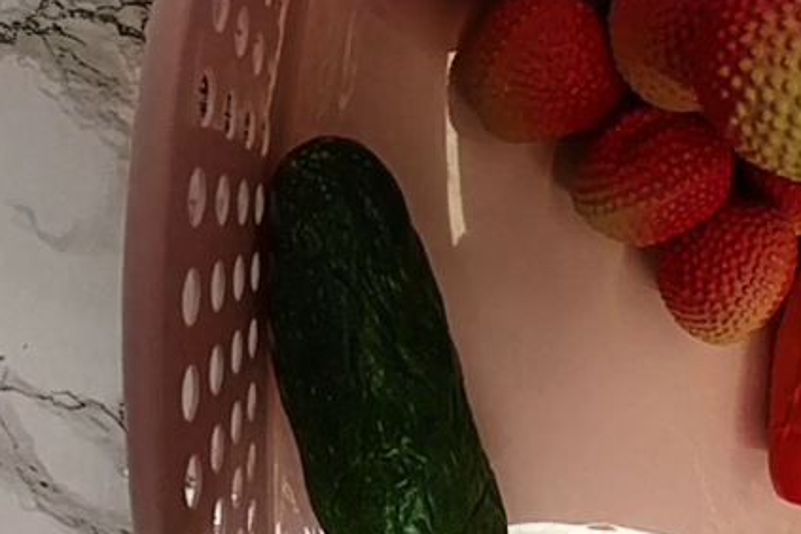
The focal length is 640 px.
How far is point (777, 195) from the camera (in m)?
0.143
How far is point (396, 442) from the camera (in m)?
0.127
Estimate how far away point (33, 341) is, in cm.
14.4
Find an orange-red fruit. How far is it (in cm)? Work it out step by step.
Location: (656, 171)
Edges: (602, 128), (697, 223)
Span in the image = sqrt((697 - 602)**2 + (223 - 128)**2) = 134 px
Actual span ~ 3.1 cm
Depth = focal length * actual span / span in the image = 640 * 3.1 / 134 = 14.8 cm
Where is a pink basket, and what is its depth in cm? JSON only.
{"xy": [625, 406], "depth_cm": 17.4}
